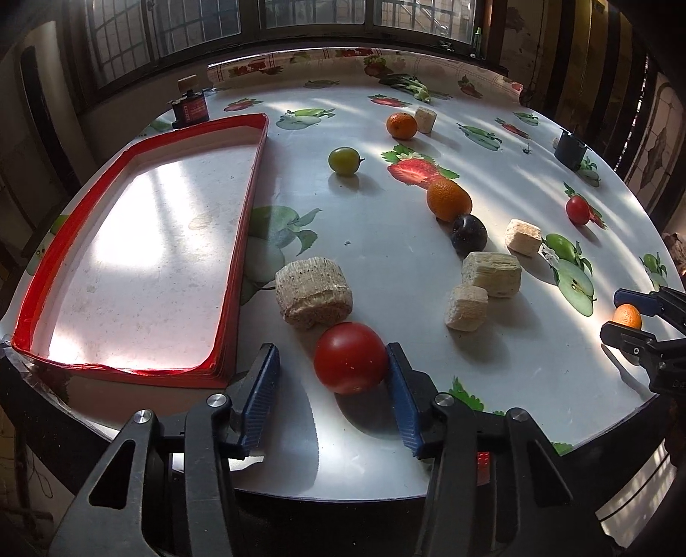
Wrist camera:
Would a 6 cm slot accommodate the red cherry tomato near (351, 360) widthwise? Yes
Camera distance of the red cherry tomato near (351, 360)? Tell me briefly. I'd say 10.0 cm.
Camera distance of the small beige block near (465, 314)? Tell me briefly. Looks like 12.0 cm.
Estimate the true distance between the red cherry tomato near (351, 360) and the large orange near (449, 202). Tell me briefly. ~13.1 cm
